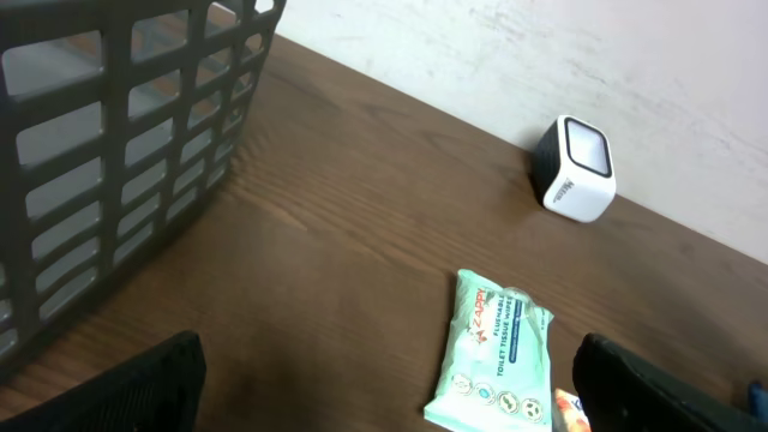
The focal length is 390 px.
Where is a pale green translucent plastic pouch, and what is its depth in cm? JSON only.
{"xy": [492, 395], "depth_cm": 25.0}
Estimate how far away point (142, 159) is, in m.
0.16
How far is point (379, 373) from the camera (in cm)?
25.8
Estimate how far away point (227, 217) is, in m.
0.30
